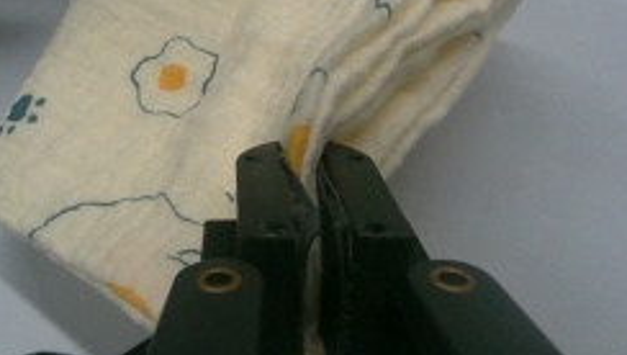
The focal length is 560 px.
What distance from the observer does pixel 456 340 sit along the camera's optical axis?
0.203 ft

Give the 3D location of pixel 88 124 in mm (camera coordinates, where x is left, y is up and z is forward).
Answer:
(62, 15, 148)

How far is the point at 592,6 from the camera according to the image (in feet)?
0.673

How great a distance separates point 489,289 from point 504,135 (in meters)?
0.121

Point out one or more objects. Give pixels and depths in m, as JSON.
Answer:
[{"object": "cloth", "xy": [222, 42], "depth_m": 0.148}]

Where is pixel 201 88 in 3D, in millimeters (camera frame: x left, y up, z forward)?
(29, 23, 141)

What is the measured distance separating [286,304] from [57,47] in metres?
0.128

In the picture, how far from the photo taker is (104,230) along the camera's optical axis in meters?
0.125

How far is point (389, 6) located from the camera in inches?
4.59

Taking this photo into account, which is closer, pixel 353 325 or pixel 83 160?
pixel 353 325

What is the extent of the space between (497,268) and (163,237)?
9.3cm

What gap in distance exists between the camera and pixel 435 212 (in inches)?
6.76

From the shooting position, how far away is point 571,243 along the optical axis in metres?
0.161

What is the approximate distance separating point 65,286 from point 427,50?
13.6 cm

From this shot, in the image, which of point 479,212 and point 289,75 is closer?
point 289,75

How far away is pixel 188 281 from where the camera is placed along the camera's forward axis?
69mm

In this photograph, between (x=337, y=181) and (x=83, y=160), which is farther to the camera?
(x=83, y=160)

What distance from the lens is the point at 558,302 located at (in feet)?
0.501
